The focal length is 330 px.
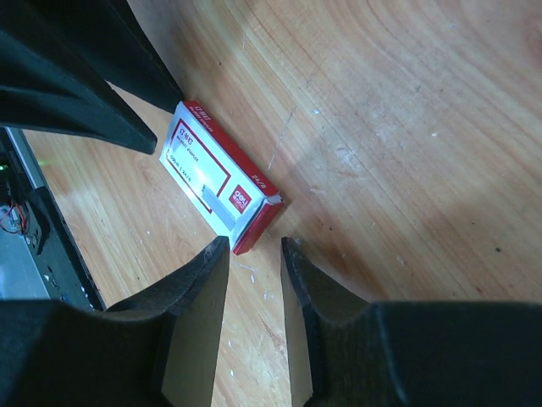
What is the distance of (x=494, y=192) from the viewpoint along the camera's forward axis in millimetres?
96

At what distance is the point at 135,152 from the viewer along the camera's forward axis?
0.222m

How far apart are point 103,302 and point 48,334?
0.358 meters

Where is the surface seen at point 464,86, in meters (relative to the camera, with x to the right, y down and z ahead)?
(0.057, -0.033, 0.095)

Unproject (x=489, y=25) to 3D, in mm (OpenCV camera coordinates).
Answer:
(60, -48, 89)

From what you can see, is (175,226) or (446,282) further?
(175,226)

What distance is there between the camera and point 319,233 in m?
0.140

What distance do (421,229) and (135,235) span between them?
204 mm

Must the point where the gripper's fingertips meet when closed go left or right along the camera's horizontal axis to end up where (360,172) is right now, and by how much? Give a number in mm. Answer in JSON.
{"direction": "right", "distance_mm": 40}

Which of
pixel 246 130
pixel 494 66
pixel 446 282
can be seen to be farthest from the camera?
pixel 246 130

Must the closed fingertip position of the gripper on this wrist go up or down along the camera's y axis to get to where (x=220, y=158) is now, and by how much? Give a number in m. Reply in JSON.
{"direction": "up", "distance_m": 0.039}

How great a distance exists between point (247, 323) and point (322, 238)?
0.077 m

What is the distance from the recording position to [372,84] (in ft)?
0.368

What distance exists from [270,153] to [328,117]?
33mm

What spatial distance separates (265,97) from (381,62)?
52mm

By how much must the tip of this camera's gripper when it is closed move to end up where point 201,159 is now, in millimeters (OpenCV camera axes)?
(-26, -40, 10)

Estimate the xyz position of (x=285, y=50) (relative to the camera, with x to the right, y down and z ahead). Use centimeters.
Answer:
(0.7, -6.0, 13.1)

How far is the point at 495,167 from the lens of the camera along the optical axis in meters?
0.095

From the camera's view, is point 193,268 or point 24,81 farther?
point 24,81

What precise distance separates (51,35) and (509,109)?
0.501 ft

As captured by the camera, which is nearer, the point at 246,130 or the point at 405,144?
the point at 405,144

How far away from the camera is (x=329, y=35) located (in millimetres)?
118

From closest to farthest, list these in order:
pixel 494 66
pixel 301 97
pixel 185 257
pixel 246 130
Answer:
pixel 494 66 < pixel 301 97 < pixel 246 130 < pixel 185 257

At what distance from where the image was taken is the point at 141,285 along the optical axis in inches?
10.23

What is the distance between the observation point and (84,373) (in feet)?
0.131

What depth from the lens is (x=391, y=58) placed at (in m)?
0.106

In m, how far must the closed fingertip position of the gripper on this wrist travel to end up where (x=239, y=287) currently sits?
0.044
